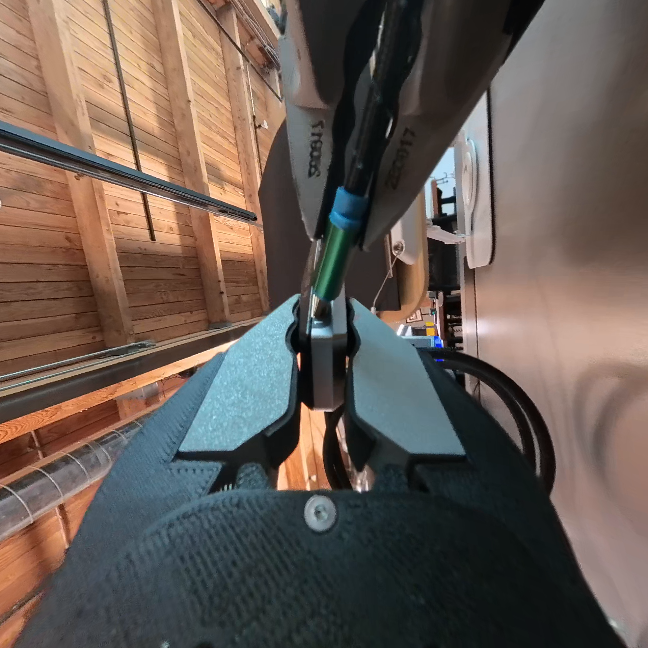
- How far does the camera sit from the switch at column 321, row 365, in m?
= 0.100
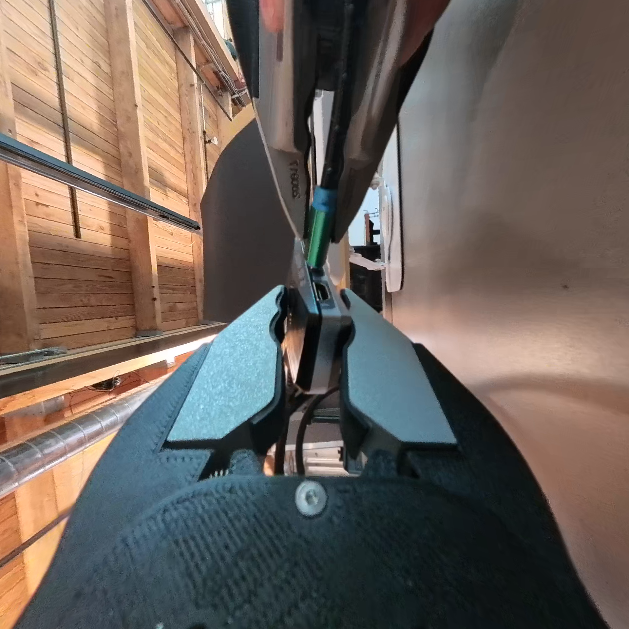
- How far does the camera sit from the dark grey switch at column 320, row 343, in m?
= 0.100
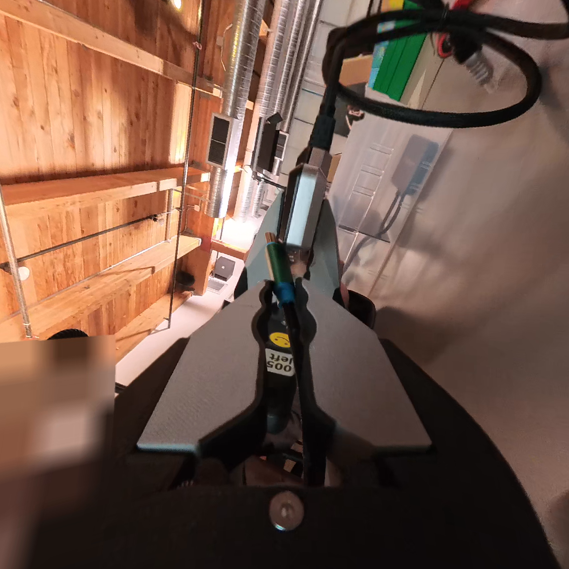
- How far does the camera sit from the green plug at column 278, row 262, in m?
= 0.144
